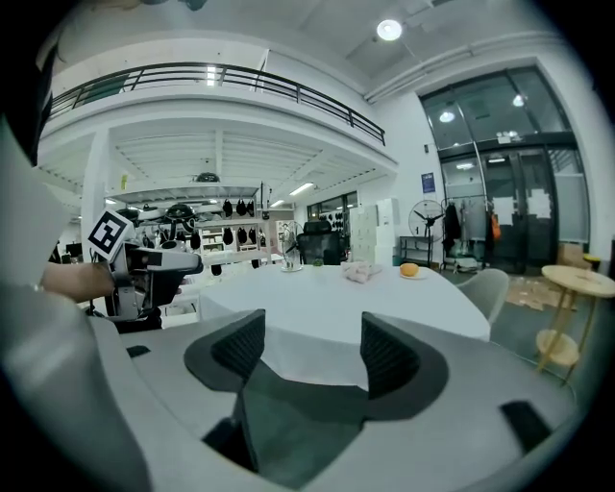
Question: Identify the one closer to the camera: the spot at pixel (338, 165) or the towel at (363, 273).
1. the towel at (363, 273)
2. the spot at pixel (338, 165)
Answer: 1

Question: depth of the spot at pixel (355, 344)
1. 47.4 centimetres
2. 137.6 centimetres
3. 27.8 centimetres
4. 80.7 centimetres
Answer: 3

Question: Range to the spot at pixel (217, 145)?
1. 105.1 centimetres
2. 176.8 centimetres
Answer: 2

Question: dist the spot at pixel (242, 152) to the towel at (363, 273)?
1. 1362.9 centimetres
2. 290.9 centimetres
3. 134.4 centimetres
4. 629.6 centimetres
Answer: 2

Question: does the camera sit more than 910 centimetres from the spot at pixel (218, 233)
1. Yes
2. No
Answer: 2

